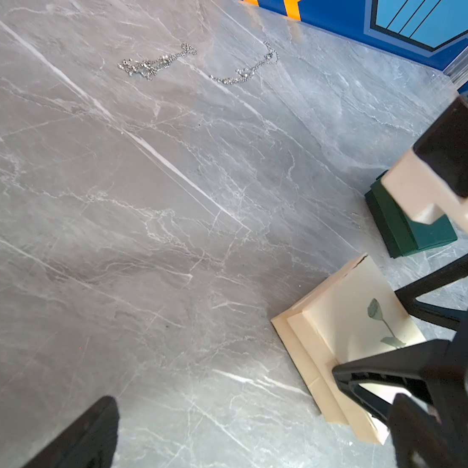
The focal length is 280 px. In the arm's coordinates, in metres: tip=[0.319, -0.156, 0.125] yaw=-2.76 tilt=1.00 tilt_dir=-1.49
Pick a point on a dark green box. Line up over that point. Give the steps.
Dark green box: at (409, 236)
Where the gripper would land: (183, 406)
Gap right in the image ≈ 0.214 m
Gap up in the image ≈ 0.148 m
Image right, in the arm's axes = (cos(yaw), sin(yaw)) = (cos(-2.76), sin(-2.76)) = (-0.928, -0.372)
Image up, in the arm's axes = (-sin(yaw), cos(yaw)) = (0.372, -0.928)
Move = gap right × image right + gap up × image up = 0.214 × (-0.928, -0.372) + 0.148 × (0.372, -0.928) = (-0.144, -0.217) m
New position = tip + move = (0.319, -0.156) + (-0.144, -0.217) = (0.175, -0.373) m
Distance to move = √((-0.144)² + (-0.217)²) = 0.260 m
Lined up before the move (within 0.02 m)? 0.260 ≥ 0.02, so no
